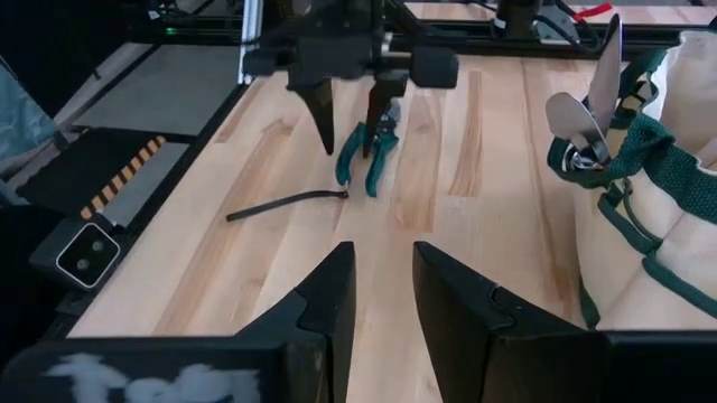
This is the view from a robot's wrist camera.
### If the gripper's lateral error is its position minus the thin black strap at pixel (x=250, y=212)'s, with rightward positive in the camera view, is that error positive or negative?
positive

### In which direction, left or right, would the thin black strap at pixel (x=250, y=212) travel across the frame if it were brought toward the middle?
right

